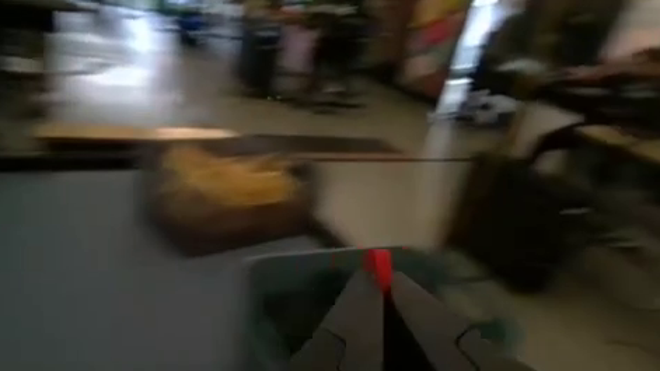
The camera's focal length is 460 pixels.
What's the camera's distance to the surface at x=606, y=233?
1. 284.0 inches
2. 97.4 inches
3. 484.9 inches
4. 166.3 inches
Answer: 2
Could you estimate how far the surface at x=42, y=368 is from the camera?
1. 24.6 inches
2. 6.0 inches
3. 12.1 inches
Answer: 3
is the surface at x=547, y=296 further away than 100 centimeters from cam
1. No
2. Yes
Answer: 2
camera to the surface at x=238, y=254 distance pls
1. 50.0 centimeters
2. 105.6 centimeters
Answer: 1
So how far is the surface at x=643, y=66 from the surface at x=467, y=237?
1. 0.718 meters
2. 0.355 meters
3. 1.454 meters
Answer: 3
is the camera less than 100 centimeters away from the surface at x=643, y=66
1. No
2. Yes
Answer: 1
